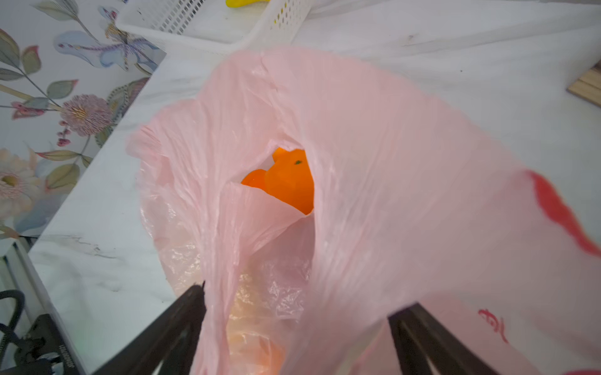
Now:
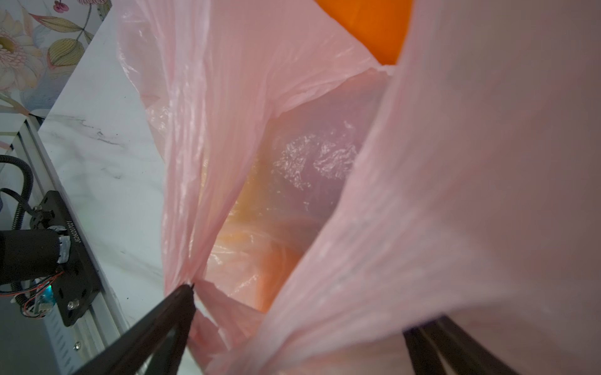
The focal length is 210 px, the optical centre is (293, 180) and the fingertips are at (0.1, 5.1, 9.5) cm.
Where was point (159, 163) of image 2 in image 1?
[158, 274]
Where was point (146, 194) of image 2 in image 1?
[145, 302]
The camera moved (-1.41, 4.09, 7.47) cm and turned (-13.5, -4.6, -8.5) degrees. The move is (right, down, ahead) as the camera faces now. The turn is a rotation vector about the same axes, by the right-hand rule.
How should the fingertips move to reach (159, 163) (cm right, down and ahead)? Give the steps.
Same point in image 1: (158, 274)
Lens distortion: small, but non-square pixels can throw off triangulation
Estimated depth ≈ 27.5 cm
Right of the camera ≈ -17.6 cm
Down from the camera ≈ -2.0 cm
Offset = (right, down, depth) − fingertips = (-17.6, -2.0, 27.5) − (0.1, 5.1, 9.5) = (-17.7, -7.1, 18.0) cm
Between the fingers? no
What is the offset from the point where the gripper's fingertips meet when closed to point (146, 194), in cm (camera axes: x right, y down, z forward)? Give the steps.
Same point in image 1: (145, 302)
Lens distortion: small, but non-square pixels can throw off triangulation
Estimated depth ≈ 27.5 cm
Right of the camera = (x − centre x) × depth ÷ focal length = (146 − 293) × 27.5 ÷ 210 = -19.2 cm
Down from the camera = (y − centre y) × depth ÷ focal length = (194 − 180) × 27.5 ÷ 210 = 1.8 cm
Offset = (right, down, depth) − fingertips = (-19.2, 1.8, 27.5) − (0.1, 5.1, 9.5) = (-19.3, -3.3, 18.0) cm
Between the fingers? no
